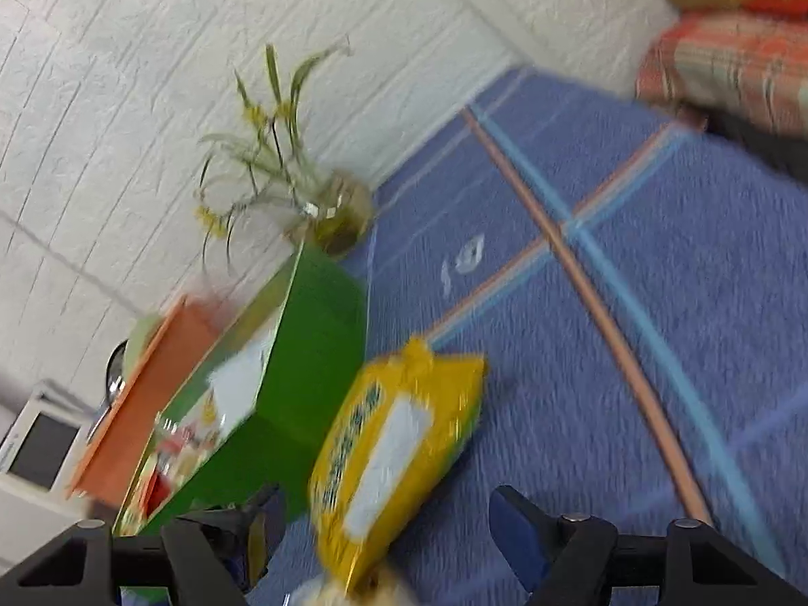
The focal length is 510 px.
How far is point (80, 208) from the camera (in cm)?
60.7
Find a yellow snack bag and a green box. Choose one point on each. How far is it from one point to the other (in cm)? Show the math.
Yellow snack bag: at (408, 412), depth ≈ 19.2 cm
Green box: at (314, 357), depth ≈ 29.2 cm
Offset in the image plane ≈ 5.6 cm
Depth offset = 29.2 − 19.2 = 10.0 cm
Distance = √(offset in the image plane² + depth offset²) = √(5.6² + 10.0²) = 11.5 cm
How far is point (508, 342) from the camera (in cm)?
22.2
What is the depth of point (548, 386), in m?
0.187
